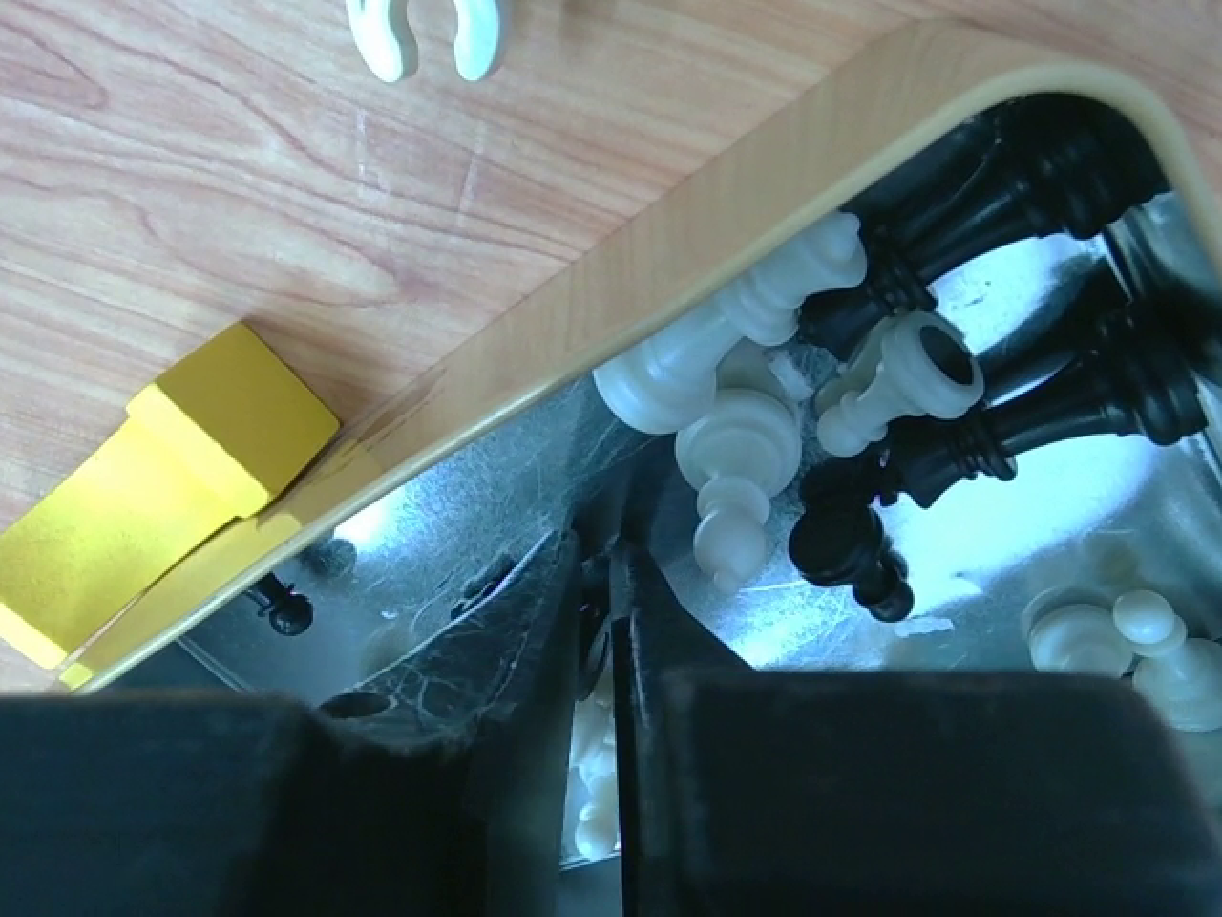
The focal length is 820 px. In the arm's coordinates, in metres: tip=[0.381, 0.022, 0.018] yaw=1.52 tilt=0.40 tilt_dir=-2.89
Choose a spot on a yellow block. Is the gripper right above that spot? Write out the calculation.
Yellow block: at (226, 428)
Going straight down, the gripper lands at: (595, 546)
Error right in the picture ≈ -0.053 m
Error up in the picture ≈ 0.031 m
Picture right, in the arm's axes = (cos(yaw), sin(yaw)) = (cos(1.52), sin(1.52)) = (0.051, 0.999)
Picture up, in the arm's axes = (-sin(yaw), cos(yaw)) = (-0.999, 0.051)
Move = error right · picture right + error up · picture up = -0.053 · (0.051, 0.999) + 0.031 · (-0.999, 0.051) = (-0.034, -0.051) m
Target = tip + move = (0.381, 0.022) + (-0.034, -0.051) = (0.347, -0.029) m
Length of the move = √((-0.034)² + (-0.051)²) = 0.061 m
Lined up (within 0.02 m)? 0.061 ≥ 0.02, so no
